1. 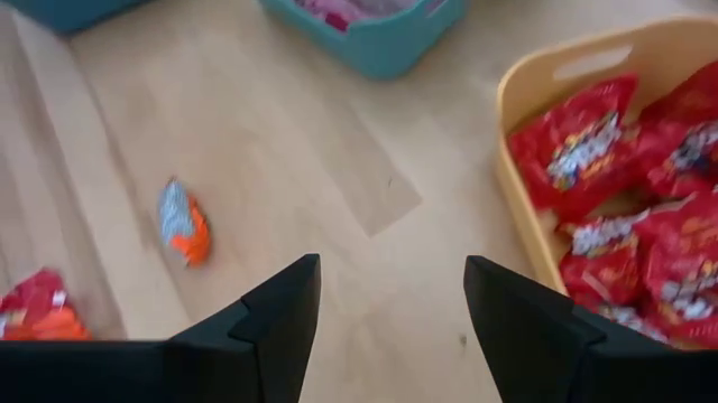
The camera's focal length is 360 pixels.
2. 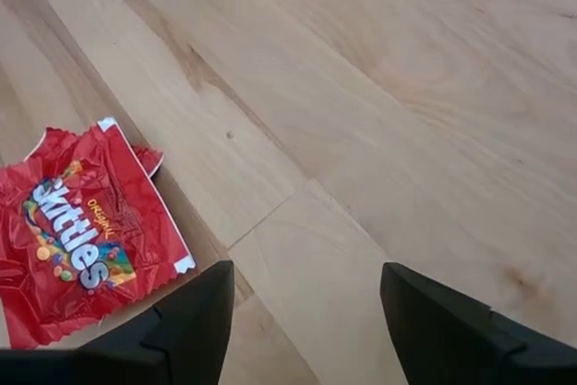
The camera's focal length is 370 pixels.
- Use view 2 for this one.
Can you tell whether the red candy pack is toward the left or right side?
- Left.
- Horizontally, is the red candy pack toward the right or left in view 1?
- Right.
